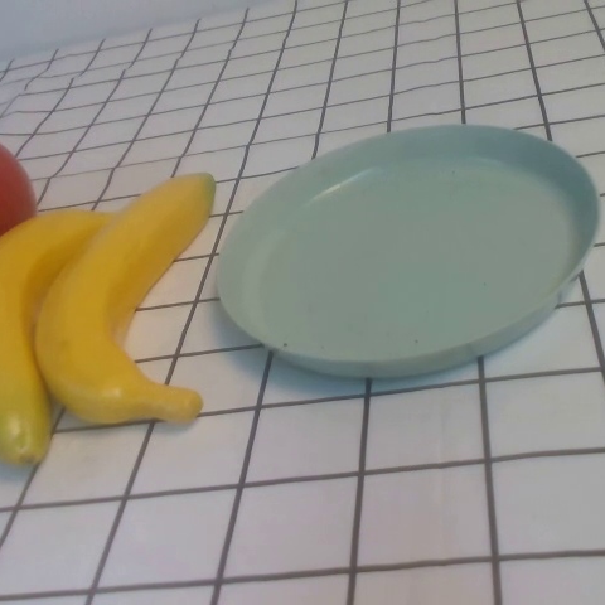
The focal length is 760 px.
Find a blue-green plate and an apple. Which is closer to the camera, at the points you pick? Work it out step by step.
Blue-green plate: pixel (407, 252), depth ≈ 40.5 cm
Apple: pixel (15, 207), depth ≈ 45.2 cm
Comparison: 40.5 < 45.2
Answer: blue-green plate
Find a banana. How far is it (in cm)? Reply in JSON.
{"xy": [93, 296], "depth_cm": 37.5}
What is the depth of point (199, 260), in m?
0.445
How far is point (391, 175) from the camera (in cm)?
46.7
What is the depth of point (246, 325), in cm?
37.1
